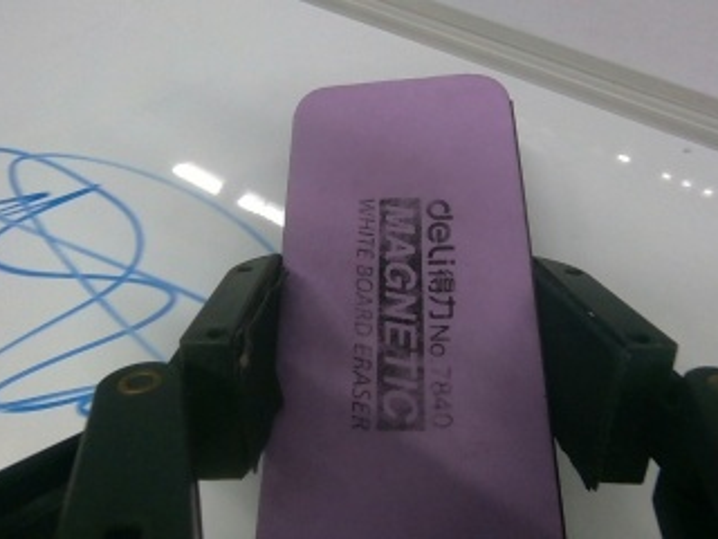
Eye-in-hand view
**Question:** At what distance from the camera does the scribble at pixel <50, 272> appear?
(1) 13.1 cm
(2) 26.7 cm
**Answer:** 1

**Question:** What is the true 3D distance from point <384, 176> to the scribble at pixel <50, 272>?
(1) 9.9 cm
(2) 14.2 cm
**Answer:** 1

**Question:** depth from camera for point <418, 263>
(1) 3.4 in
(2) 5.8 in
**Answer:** 1

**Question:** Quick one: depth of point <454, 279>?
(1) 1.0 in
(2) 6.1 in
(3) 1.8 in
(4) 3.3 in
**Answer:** 4

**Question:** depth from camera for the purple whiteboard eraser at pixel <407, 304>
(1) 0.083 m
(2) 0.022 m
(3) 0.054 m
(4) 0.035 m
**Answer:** 1

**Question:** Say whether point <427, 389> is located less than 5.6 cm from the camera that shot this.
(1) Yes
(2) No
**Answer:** 2

